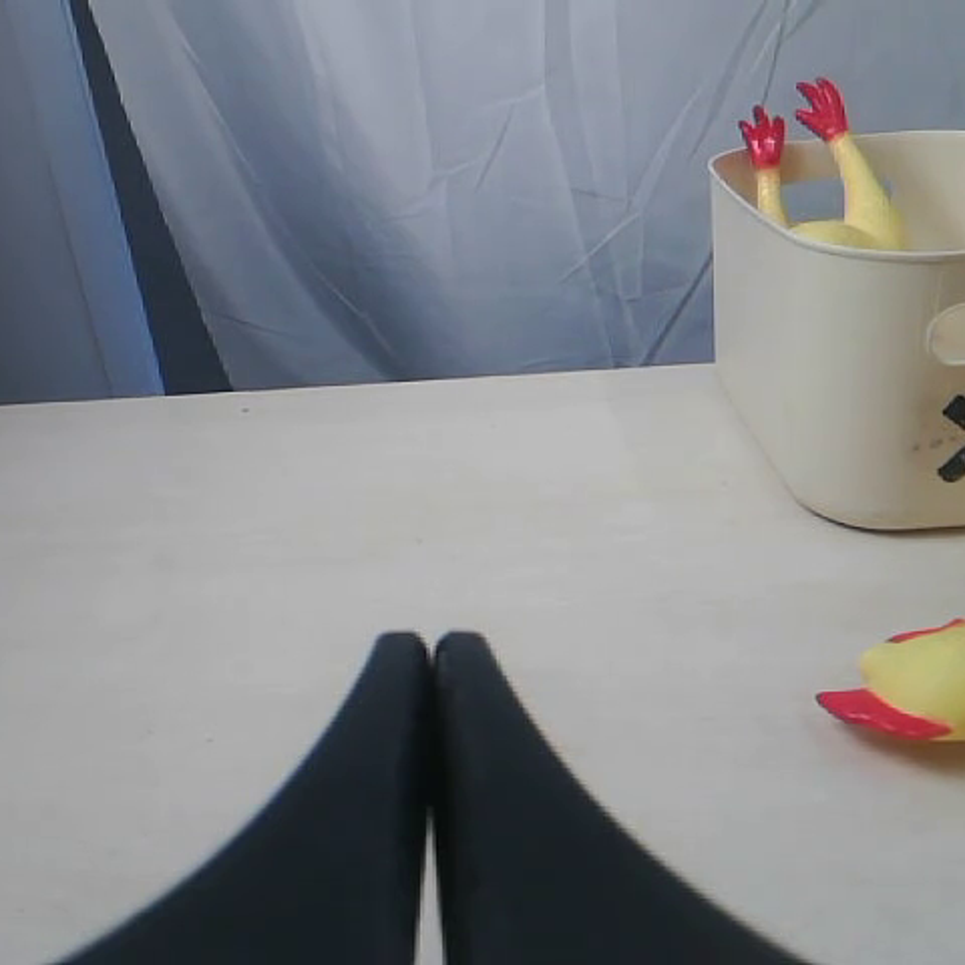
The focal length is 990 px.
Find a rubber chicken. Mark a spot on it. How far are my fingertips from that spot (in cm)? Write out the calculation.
Where the fingertips would meet: pixel (439, 701), depth ≈ 12.0 cm
Rubber chicken: pixel (955, 682), depth ≈ 35.9 cm
Forward = object depth − fingertip depth = 35.9 − 12.0 = 23.9 cm
Right of the fingertips ≈ 18.9 cm
Down from the fingertips ≈ 5.6 cm
Straight-line distance = √(forward² + right² + down²) = √(23.9² + 18.9² + 5.6²) = 31.0 cm
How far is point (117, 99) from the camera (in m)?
0.918
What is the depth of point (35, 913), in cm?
35.0
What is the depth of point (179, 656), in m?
0.468
